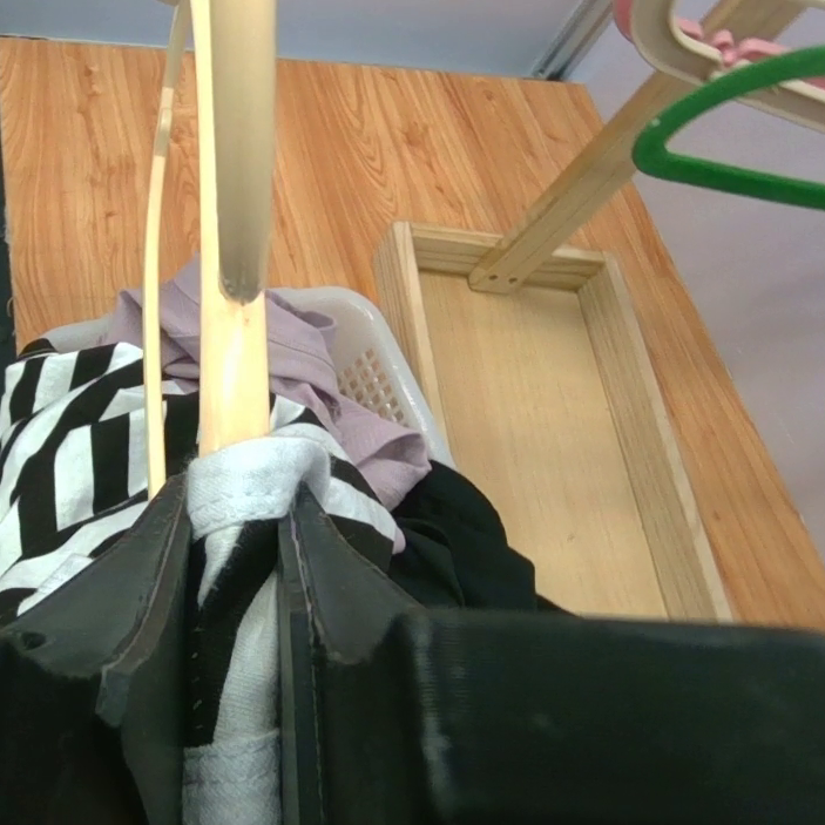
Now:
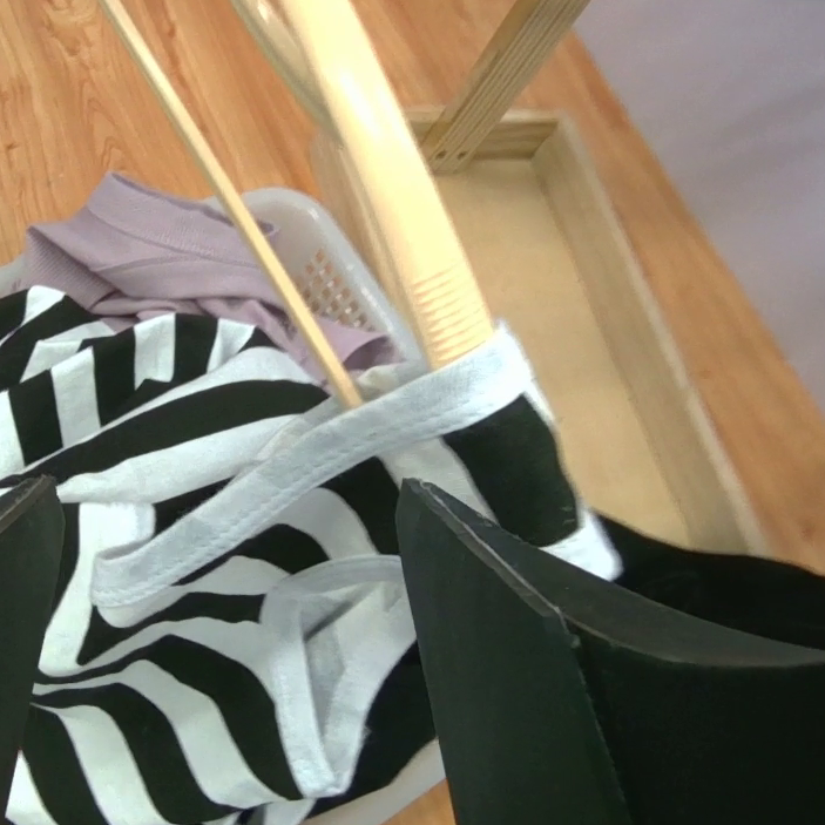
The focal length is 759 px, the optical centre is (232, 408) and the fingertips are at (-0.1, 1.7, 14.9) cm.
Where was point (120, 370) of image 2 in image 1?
[186, 424]
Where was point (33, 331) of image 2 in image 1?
[116, 380]
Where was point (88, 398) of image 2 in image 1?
[156, 444]
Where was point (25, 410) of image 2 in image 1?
[101, 444]
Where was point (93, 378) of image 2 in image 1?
[162, 427]
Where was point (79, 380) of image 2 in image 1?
[150, 427]
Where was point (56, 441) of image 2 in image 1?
[124, 475]
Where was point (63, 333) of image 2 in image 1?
[141, 386]
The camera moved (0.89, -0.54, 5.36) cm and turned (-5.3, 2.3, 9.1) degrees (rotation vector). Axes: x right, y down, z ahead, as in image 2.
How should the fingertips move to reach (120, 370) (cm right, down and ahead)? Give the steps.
Match in image 1: (186, 424)
Lens distortion: small
With the camera's turn undone = (186, 424) rotated by (5.3, -2.3, -9.1) degrees = (153, 363)
Disparity in x = 153 - 120 = 33 px
Pixels from centre = 153 - 232 = -79 px
Depth = (focal length * move right - pixels from centre * move ahead) / disparity = (759 * 0.89 - (-79) * 5.36) / 33 = (675.51 - (-423.44)) / 33 = 1098.95 / 33 = 33.3 cm
Right of the camera = (x - centre x) * depth / focal length = (120 - 232) * 33.3 / 759 = -4.9 cm
Down from the camera = (y - centre y) * depth / focal length = (370 - 408) * 33.3 / 759 = -1.7 cm
Offset = (right, down, depth) - fingertips = (-4.9, -1.7, 33.3) - (-0.1, 1.7, 14.9) = (-4.8, -3.4, 18.4) cm
Between the fingers? no
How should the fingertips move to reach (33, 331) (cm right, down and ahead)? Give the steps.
Match in image 1: (116, 380)
Lens distortion: small
With the camera's turn undone = (116, 380) rotated by (5.3, -2.3, -9.1) degrees = (75, 331)
Disparity in x = 75 - 33 = 42 px
Pixels from centre = 75 - 232 = -157 px
Depth = (focal length * move right - pixels from centre * move ahead) / disparity = (759 * 0.89 - (-157) * 5.36) / 42 = (675.51 - (-841.52)) / 42 = 1517.03 / 42 = 36.1 cm
Right of the camera = (x - centre x) * depth / focal length = (33 - 232) * 36.1 / 759 = -9.5 cm
Down from the camera = (y - centre y) * depth / focal length = (331 - 408) * 36.1 / 759 = -3.7 cm
Offset = (right, down, depth) - fingertips = (-9.5, -3.7, 36.1) - (-0.1, 1.7, 14.9) = (-9.4, -5.4, 21.2) cm
Between the fingers? no
